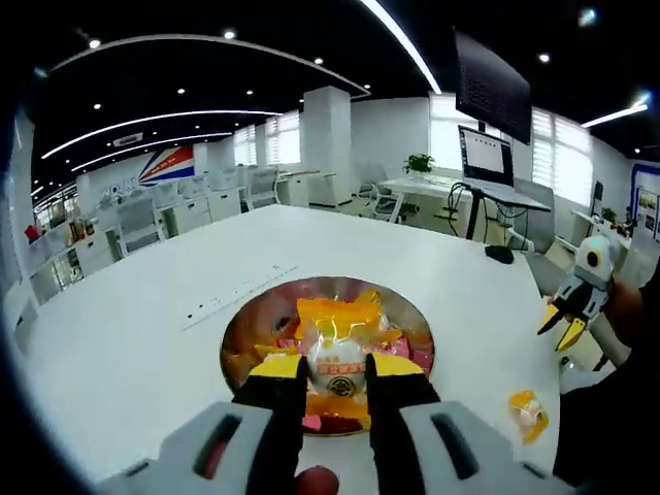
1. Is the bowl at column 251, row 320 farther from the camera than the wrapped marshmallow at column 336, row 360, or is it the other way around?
the bowl
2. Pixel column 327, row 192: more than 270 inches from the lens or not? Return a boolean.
false
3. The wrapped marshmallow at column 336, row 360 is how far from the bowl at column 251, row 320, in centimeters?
15.5 centimeters
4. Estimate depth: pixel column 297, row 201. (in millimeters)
3002 millimeters
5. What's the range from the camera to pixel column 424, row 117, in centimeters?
374.6 centimeters
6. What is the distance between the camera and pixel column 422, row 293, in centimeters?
38.9 centimeters
